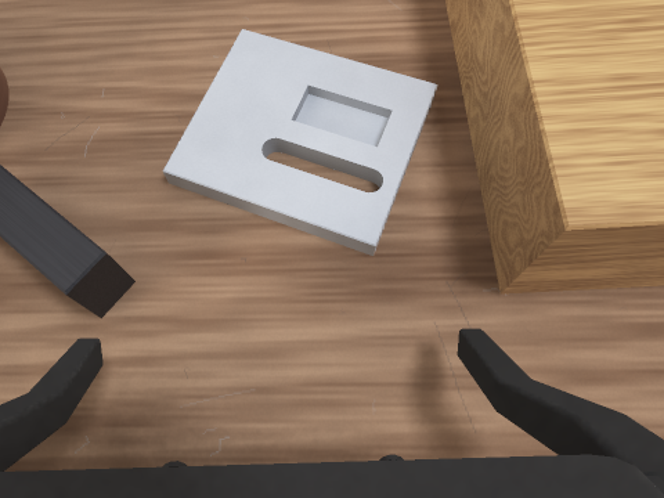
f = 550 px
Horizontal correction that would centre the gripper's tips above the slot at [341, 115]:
4 in
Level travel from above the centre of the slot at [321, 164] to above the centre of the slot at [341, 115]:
1 in
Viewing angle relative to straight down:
22 degrees
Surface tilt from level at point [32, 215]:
0 degrees
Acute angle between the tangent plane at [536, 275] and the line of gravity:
0 degrees
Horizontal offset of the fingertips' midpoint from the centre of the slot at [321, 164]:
3 in
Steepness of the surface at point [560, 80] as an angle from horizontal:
0 degrees
